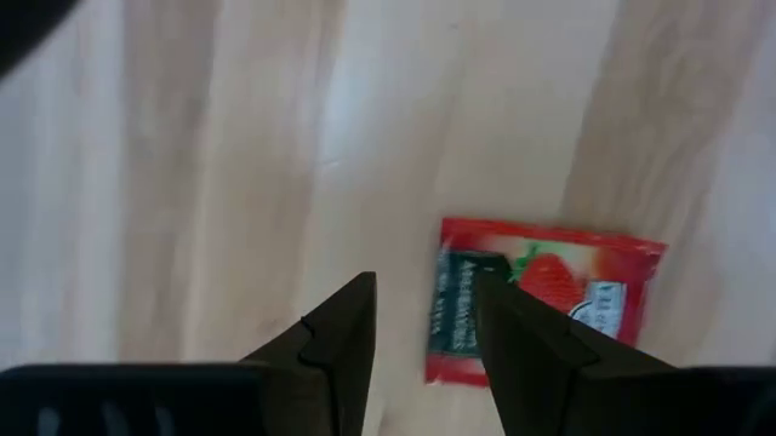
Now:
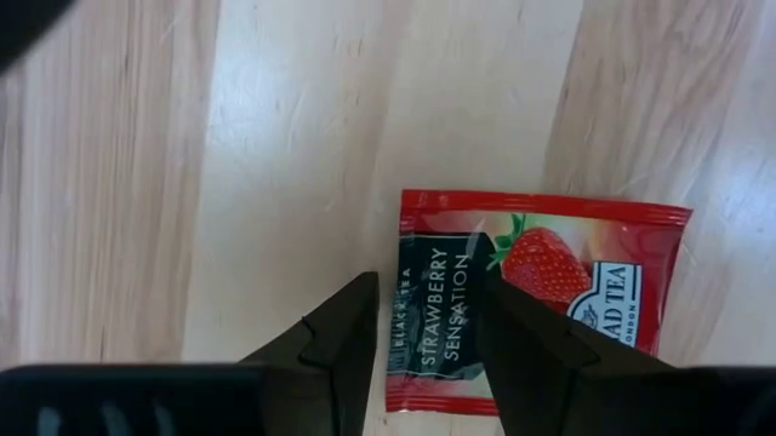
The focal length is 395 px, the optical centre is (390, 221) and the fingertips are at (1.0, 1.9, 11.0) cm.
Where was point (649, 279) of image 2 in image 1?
[632, 295]
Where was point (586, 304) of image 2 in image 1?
[582, 311]
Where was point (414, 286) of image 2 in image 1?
[448, 290]
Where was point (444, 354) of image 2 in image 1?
[471, 341]
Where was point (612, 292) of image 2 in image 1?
[603, 303]
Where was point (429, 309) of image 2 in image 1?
[460, 307]
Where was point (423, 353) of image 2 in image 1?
[455, 338]
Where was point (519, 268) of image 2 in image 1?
[532, 282]
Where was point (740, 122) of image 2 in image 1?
[725, 174]
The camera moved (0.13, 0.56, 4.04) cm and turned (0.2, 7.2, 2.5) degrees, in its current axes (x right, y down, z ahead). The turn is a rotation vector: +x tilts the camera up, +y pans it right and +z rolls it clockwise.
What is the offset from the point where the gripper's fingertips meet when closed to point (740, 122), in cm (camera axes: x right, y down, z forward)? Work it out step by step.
Match in image 1: (725, 174)
Lens distortion: small
Corrected for the turn = (725, 174) rotated by (-0.2, -7.2, -2.5) degrees = (645, 167)
Shift in x = 645 − 740 = -95 px
Pixels from centre = 645 − 390 = 255 px
Depth = (focal length × move right − pixels from centre × move ahead) / shift = (395 × 0.13 − 255 × 4.04) / (-95) = (51.35 − 1030.2) / (-95) = -978.85 / (-95) = 10.3 cm
Right of the camera ≈ 9.3 cm
Down from the camera ≈ -2.6 cm
From the fingertips = (right, down, depth) − fingertips = (9.3, -2.6, 10.3) − (1.0, 1.9, 11.0) = (8.3, -4.5, -0.7) cm
Between the fingers? no
